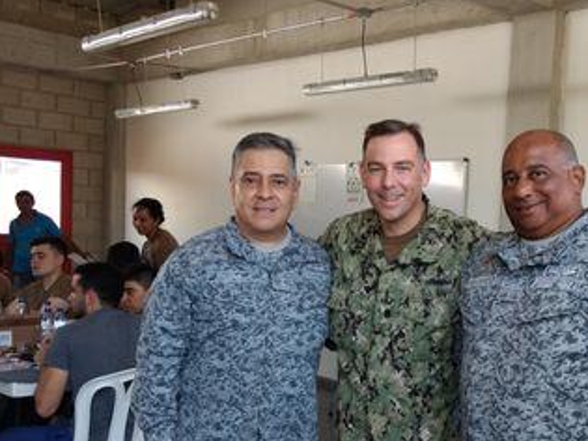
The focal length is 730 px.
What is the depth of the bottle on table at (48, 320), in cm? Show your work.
Endpoints: (48, 302), (47, 338)
Physical span ≈ 18.4 cm
Span in the image = √((48 - 47)² + (338 - 302)²) = 36 px
Depth = focal length × physical span / span in the image = 730 × 18.4 / 36 = 373.1 cm
